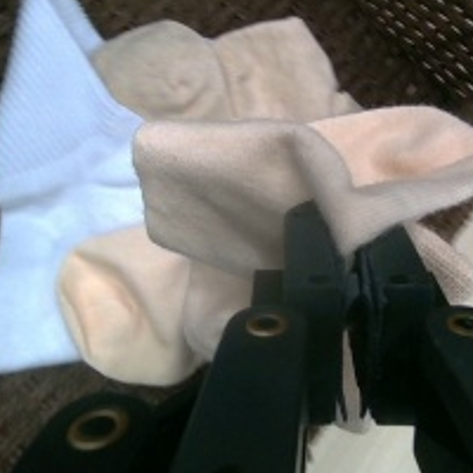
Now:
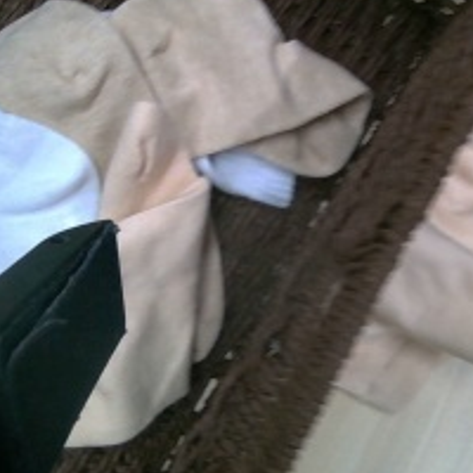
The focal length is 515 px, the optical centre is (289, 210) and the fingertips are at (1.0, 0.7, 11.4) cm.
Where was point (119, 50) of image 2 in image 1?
[216, 73]
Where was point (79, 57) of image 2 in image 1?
[185, 72]
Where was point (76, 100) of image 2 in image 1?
[176, 105]
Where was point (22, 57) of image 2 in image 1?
[140, 63]
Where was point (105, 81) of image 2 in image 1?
[201, 95]
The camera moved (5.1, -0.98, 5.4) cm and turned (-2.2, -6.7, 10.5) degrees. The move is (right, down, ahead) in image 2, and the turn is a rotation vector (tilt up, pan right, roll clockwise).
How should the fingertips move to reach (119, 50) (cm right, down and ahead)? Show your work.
Match in image 1: (216, 73)
Lens distortion: small
Without the rotation = (216, 73) rotated by (2.2, 6.7, -10.5) degrees = (251, 64)
Disparity in x = 251 - 119 = 132 px
Pixels from centre = 251 - 289 = -38 px
Depth = (focal length × move right - pixels from centre × move ahead) / disparity = (515 × 5.1 - (-38) × 5.4) / 132 = (2626.5 - (-205.2)) / 132 = 2831.7 / 132 = 21.5 cm
Right of the camera = (x - centre x) × depth / focal length = (119 - 289) × 21.5 / 515 = -7.1 cm
Down from the camera = (y - centre y) × depth / focal length = (50 - 210) × 21.5 / 515 = -6.7 cm
Offset = (right, down, depth) - fingertips = (-7.1, -6.7, 21.5) - (1.0, 0.7, 11.4) = (-8.1, -7.4, 10.1) cm
Between the fingers? no
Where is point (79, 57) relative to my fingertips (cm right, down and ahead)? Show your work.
Match in image 1: (185, 72)
Lens distortion: small
Without the rotation = (185, 72) rotated by (2.2, 6.7, -10.5) degrees = (221, 69)
Disparity in x = 221 - 79 = 142 px
Pixels from centre = 221 - 289 = -68 px
Depth = (focal length × move right - pixels from centre × move ahead) / disparity = (515 × 5.1 - (-68) × 5.4) / 142 = (2626.5 - (-367.2)) / 142 = 2993.7 / 142 = 21.1 cm
Right of the camera = (x - centre x) × depth / focal length = (79 - 289) × 21.1 / 515 = -8.6 cm
Down from the camera = (y - centre y) × depth / focal length = (57 - 210) × 21.1 / 515 = -6.3 cm
Offset = (right, down, depth) - fingertips = (-8.6, -6.3, 21.1) - (1.0, 0.7, 11.4) = (-9.6, -7.0, 9.7) cm
Between the fingers? no
